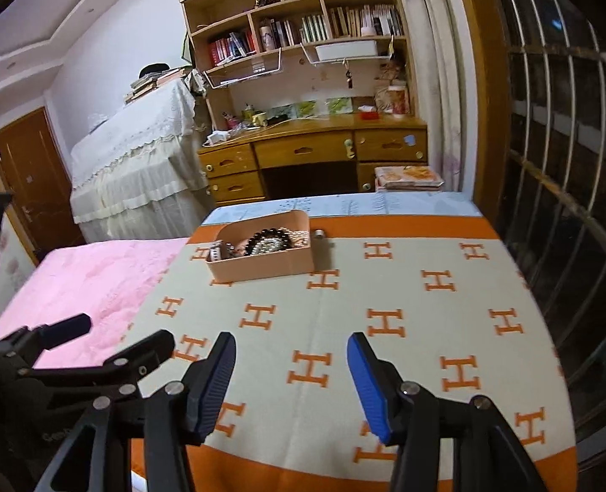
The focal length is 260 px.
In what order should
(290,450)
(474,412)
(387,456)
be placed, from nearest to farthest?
(474,412), (387,456), (290,450)

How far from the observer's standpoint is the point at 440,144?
3.277 ft

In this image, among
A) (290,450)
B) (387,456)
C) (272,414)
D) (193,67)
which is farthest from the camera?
(193,67)

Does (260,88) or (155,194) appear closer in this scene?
(155,194)

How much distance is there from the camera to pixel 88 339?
518 mm

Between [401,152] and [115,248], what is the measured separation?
4.511 ft

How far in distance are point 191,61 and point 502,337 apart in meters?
1.775

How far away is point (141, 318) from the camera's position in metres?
0.384

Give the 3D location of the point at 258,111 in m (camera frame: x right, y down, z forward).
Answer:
(-0.293, -0.934, 1.590)

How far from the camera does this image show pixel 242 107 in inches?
62.50

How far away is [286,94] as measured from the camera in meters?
1.500

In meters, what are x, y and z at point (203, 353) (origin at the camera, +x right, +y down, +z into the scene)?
(-0.134, 0.143, 0.308)

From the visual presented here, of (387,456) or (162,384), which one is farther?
(162,384)

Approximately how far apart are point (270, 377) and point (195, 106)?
61.48 inches

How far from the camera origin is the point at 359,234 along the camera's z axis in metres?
0.471

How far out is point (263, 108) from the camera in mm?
1578

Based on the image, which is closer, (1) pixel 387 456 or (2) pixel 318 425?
(1) pixel 387 456

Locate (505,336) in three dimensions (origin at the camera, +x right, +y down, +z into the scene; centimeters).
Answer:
(25.9, 10.6, 23.9)

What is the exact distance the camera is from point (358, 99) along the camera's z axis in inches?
56.12

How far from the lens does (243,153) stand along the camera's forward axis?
125.4cm

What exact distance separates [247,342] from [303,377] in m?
0.094

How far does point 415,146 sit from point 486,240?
812 mm

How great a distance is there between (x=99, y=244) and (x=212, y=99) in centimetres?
107.7
